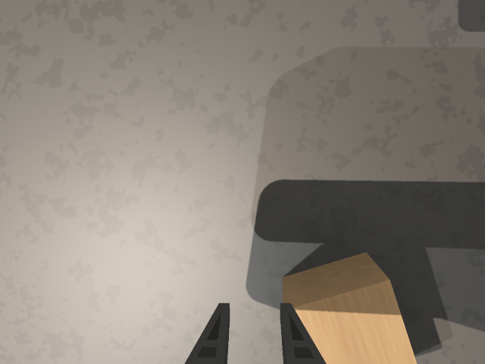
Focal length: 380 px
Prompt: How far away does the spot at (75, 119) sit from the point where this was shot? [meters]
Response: That's 0.205 meters.

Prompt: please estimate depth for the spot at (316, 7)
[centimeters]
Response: The camera is 18.9 centimeters from the spot at (316, 7).

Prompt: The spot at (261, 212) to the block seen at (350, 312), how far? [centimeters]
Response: Estimated: 6.7 centimeters.

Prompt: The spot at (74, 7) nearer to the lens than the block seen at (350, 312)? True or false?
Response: False

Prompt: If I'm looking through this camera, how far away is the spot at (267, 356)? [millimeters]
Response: It's about 208 millimeters away.

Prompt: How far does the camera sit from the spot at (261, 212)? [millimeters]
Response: 201 millimeters from the camera.

